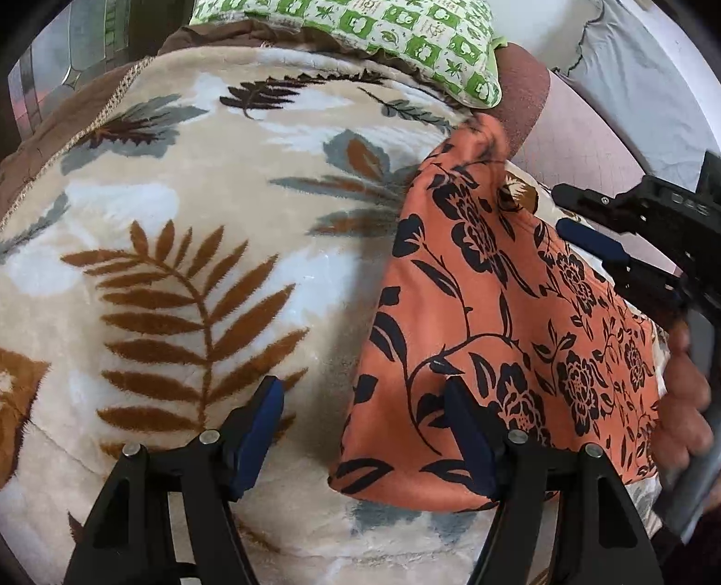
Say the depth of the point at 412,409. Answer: Approx. 115 millimetres.
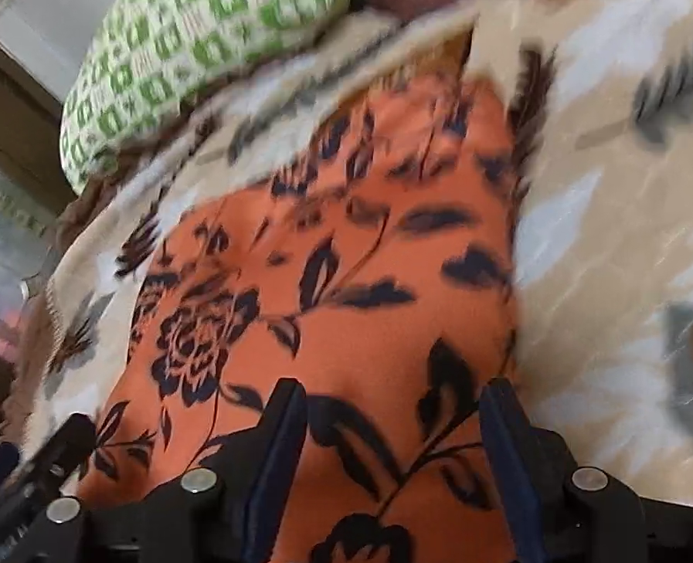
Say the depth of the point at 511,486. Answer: Approx. 82 millimetres.
